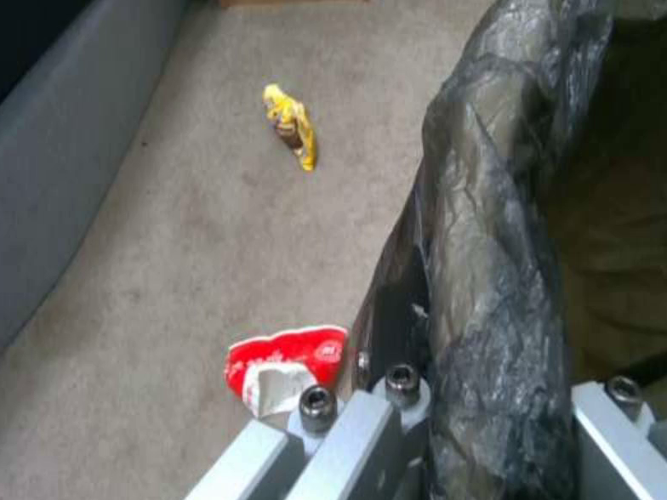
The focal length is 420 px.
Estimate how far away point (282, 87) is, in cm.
85.3
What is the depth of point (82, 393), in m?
0.55
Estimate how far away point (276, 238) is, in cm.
66.4
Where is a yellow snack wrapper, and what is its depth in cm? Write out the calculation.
Position in the image: (287, 113)
Edges: (268, 85), (315, 157)
Size in pixels = sqrt((315 - 268)^2 + (157 - 85)^2) = 86 px
Real size ≈ 16.4 cm
Distance from the camera = focal length * real size / size in pixels = 420 * 16.4 / 86 = 80.1 cm
